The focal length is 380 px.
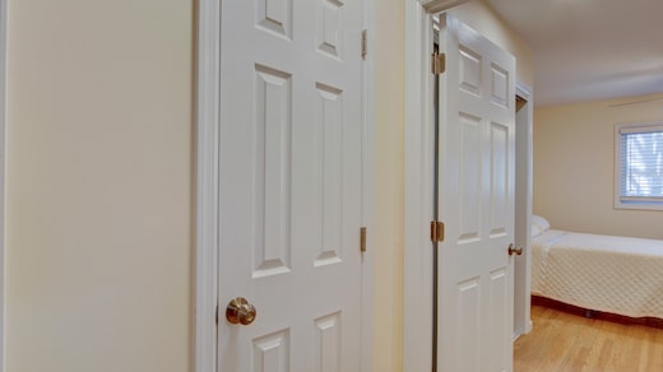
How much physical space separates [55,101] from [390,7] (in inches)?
53.3

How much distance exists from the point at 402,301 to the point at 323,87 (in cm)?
100

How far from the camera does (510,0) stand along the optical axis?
2478 mm

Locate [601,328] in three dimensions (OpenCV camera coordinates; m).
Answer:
(2.44, 1.29, 3.63)

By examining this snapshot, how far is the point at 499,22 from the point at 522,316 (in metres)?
2.40

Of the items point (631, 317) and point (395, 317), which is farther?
point (631, 317)

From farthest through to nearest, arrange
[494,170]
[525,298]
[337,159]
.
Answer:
[525,298]
[494,170]
[337,159]

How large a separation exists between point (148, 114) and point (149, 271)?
0.36 meters

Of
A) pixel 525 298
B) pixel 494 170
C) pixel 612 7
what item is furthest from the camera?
pixel 525 298

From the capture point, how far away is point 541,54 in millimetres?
3489

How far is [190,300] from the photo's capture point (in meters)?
0.90

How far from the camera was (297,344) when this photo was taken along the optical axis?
1184 millimetres

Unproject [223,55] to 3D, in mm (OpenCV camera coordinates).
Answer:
(-283, -342, 954)

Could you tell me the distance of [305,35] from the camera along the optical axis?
3.90ft

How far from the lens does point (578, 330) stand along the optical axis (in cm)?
354

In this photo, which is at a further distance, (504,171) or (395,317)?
(504,171)

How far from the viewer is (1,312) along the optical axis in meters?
0.62

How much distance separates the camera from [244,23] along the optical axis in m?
1.00

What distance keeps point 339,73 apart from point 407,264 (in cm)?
87

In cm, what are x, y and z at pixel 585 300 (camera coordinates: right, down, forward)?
(240, 108, 376)

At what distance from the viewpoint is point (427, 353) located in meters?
1.70

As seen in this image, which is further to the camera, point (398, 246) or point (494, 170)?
point (494, 170)

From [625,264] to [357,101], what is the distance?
3.51 m
